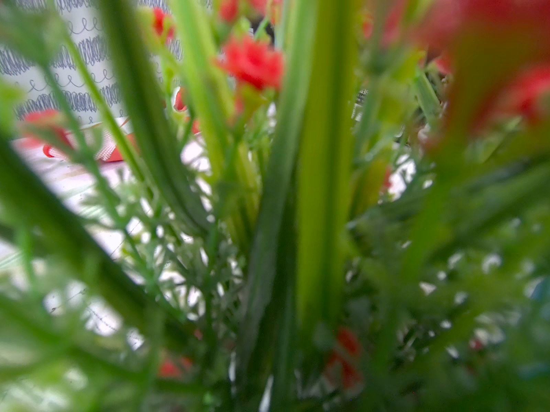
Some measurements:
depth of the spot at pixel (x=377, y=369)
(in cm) Estimated at 6.9 cm.
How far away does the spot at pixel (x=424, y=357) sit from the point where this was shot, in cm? Depth: 6.7 cm.
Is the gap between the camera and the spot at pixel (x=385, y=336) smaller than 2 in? no
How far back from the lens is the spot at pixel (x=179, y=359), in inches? It's about 3.3 in away.
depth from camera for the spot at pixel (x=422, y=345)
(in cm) It's 6.9 cm away.
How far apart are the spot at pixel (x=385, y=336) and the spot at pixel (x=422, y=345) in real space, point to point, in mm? They're about 12 mm apart.
